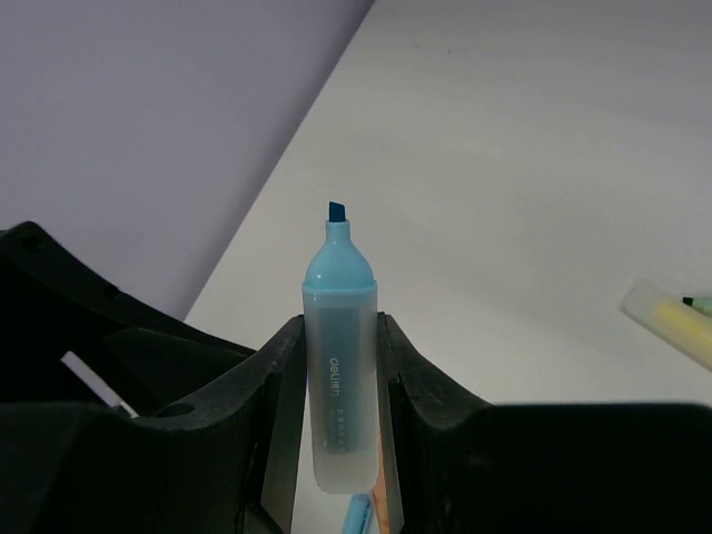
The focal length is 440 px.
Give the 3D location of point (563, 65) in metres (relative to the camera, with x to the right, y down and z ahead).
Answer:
(0.189, -0.189, 0.400)

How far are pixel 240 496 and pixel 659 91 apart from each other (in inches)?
16.32

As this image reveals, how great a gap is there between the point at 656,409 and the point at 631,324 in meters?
0.313

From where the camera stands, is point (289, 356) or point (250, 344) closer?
point (289, 356)

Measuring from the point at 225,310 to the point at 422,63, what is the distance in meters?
0.381

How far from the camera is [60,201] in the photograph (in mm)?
476

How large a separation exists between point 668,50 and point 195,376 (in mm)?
421

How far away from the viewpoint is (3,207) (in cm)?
44.4

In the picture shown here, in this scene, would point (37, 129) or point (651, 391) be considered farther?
point (37, 129)

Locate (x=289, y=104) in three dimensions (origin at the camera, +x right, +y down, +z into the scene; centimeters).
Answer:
(-9.5, -23.1, 60.9)

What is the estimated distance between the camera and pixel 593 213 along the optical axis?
13.35 inches

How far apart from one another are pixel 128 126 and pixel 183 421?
517 millimetres

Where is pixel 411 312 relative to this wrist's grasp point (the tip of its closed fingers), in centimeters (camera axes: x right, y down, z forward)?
(5.3, 1.9, 25.3)

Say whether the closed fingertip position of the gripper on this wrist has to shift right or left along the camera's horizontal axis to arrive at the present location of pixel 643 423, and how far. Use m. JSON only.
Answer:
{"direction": "right", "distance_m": 0.027}

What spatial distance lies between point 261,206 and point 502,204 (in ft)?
1.061

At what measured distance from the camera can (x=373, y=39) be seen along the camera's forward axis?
0.576 metres

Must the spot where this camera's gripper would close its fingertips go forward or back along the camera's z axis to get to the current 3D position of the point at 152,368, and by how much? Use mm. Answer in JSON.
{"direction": "forward", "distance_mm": 20}

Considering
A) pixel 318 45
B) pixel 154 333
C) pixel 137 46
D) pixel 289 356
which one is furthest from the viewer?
pixel 318 45

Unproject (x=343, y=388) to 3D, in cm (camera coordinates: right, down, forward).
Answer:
(-0.5, 3.8, 14.2)

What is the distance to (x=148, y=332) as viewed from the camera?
0.539ft

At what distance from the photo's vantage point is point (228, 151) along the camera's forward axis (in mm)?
579

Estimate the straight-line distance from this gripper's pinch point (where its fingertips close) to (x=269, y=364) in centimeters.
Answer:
5.1

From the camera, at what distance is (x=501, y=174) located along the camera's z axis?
398 mm

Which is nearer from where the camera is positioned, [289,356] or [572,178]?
[289,356]

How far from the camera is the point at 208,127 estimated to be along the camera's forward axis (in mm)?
548

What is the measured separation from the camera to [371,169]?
0.494m

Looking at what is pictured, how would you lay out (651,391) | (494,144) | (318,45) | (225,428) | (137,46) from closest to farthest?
(225,428), (651,391), (494,144), (137,46), (318,45)
